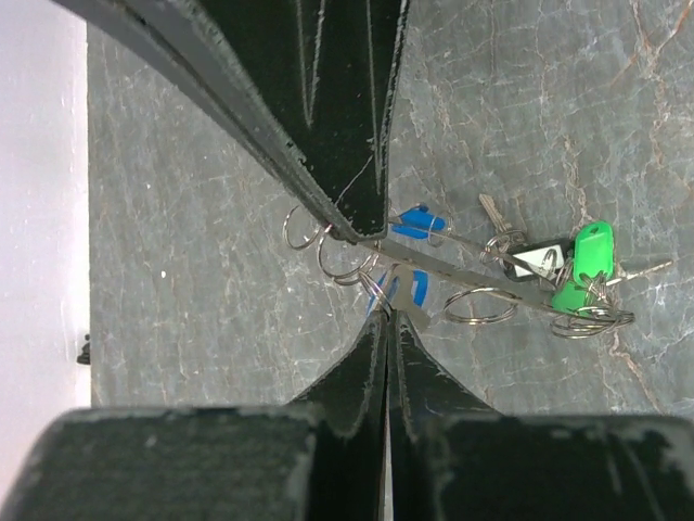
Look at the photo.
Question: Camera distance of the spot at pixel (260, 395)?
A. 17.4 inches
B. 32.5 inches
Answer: A.

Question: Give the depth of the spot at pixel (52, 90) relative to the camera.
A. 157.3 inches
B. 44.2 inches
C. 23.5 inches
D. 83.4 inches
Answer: C.

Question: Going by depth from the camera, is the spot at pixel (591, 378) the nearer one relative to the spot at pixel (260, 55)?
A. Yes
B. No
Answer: B.

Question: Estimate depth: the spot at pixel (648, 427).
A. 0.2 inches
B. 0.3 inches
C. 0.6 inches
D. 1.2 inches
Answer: D.

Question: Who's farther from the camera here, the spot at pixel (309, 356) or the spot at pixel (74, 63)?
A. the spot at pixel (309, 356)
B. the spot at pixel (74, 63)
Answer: B.

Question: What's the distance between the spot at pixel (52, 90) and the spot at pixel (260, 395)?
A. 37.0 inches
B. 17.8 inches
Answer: B.

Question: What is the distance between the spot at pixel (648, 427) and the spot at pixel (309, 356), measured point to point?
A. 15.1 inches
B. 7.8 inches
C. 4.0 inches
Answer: A.

